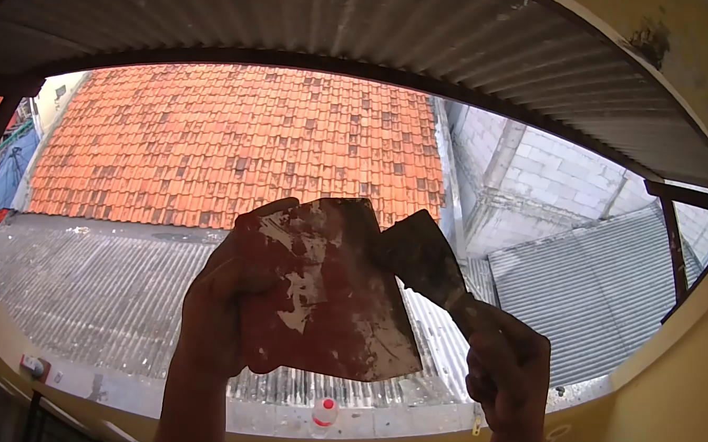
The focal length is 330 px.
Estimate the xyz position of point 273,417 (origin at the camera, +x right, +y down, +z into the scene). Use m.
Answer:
(-0.307, 0.742, 1.047)

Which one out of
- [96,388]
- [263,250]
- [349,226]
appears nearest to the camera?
[263,250]

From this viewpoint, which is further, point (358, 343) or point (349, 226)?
point (349, 226)

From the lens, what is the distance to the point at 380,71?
1118mm

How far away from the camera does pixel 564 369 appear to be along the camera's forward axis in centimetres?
331.3

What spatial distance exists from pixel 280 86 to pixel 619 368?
563.1 centimetres

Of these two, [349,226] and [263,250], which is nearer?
[263,250]

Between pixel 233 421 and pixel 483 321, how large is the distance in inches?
45.70

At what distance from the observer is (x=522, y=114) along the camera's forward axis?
3.940 feet

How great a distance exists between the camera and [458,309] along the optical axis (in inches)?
10.97

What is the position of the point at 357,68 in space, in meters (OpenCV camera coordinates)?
(0.016, -0.570, 1.115)

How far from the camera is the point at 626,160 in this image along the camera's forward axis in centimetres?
136.7

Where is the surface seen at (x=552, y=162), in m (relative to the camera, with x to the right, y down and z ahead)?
(2.842, -0.891, 3.984)

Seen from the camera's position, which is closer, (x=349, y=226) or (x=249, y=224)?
(x=249, y=224)

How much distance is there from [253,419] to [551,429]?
5.849ft

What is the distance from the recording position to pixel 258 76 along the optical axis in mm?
5097

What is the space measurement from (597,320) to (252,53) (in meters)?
4.79

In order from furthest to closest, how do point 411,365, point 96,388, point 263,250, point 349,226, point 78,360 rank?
point 78,360
point 96,388
point 349,226
point 263,250
point 411,365

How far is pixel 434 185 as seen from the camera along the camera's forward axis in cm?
485.1

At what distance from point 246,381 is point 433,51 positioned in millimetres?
2326

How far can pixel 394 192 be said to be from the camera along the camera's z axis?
4.62m

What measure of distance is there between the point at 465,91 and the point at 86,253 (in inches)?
159.82

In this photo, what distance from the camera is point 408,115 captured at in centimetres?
521.0
